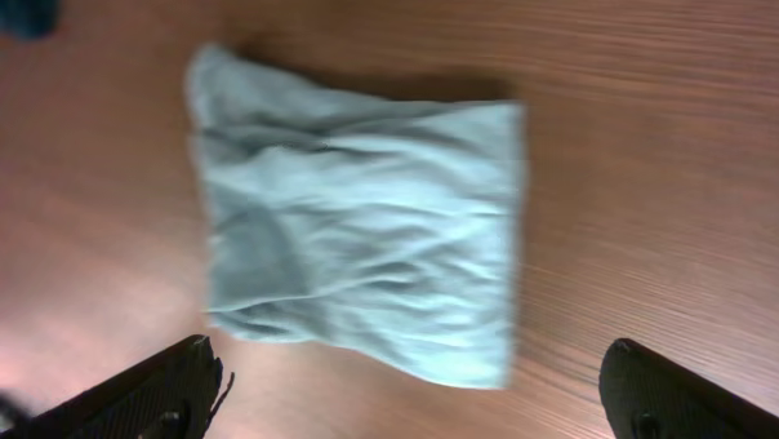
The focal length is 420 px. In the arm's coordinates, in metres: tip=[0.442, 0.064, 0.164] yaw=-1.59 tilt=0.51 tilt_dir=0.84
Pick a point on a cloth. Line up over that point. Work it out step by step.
Cloth: pixel (363, 185)
Where the gripper would land: (521, 235)
Error right in the picture ≈ -0.083 m
Error up in the picture ≈ 0.030 m
Picture right, in the arm's axes = (cos(yaw), sin(yaw)) = (cos(-1.59), sin(-1.59)) = (-0.019, -1.000)
Picture up, in the arm's axes = (-sin(yaw), cos(yaw)) = (1.000, -0.019)
Move = error right × picture right + error up × picture up = -0.083 × (-0.019, -1.000) + 0.030 × (1.000, -0.019) = (0.032, 0.082) m
Target = tip + move = (0.442, 0.064) + (0.032, 0.082) = (0.474, 0.146) m
Length of the move = √(0.032² + 0.082²) = 0.088 m
Lined up already (within 0.02 m)? 0.088 ≥ 0.02, so no
